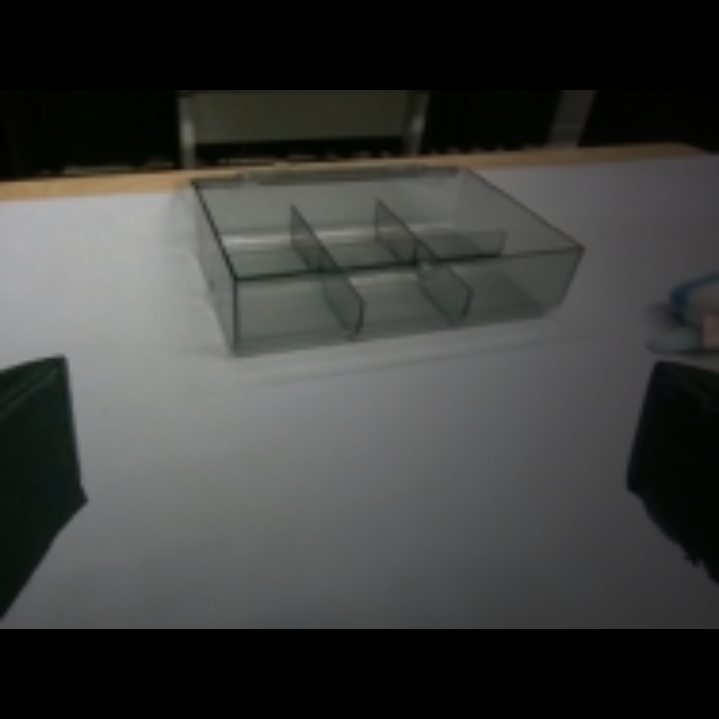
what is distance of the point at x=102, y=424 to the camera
approximately 22.0 centimeters

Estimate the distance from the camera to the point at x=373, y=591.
approximately 18.0 centimeters

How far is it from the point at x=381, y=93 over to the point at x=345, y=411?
approximately 183.5 centimeters

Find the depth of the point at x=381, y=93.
approximately 185.0 centimeters

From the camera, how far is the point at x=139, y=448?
approximately 21.3 centimeters

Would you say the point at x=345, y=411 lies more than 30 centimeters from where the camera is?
no

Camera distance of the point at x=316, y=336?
approximately 27.5 centimeters

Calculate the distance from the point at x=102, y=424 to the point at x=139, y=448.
approximately 2.1 centimeters

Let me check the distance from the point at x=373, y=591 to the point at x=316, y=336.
approximately 13.0 centimeters

